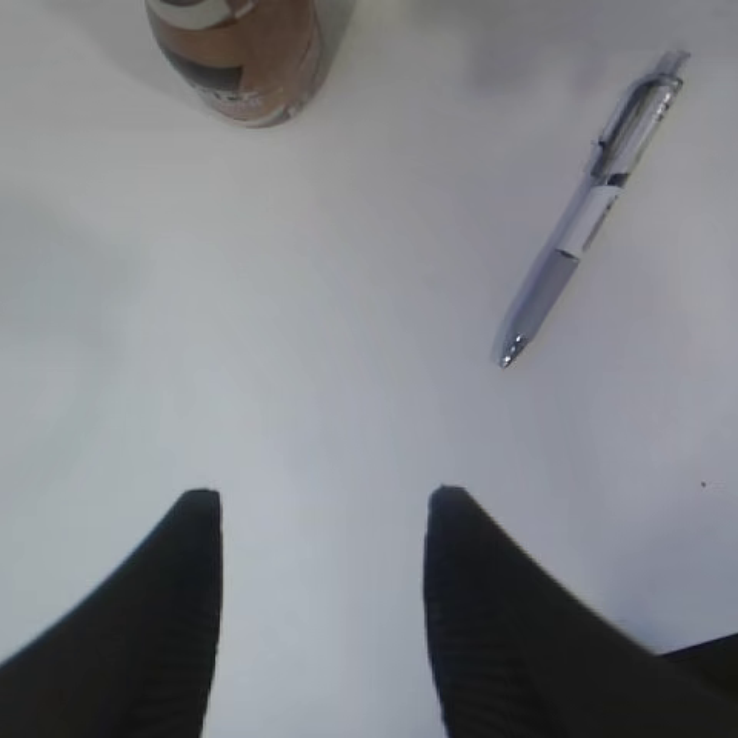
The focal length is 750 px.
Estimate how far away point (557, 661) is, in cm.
7.3
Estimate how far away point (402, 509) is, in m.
0.35
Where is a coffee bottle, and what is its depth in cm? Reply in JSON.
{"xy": [248, 54], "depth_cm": 25.1}
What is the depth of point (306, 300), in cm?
34.5
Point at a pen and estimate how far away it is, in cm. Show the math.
Position in the image: (640, 114)
Edges: (501, 355), (675, 52)
Size in pixels = sqrt((675 - 501)**2 + (355 - 52)**2) = 349 px
True size ~ 14.6 cm
Depth = focal length * true size / size in pixels = 750 * 14.6 / 349 = 31.4 cm
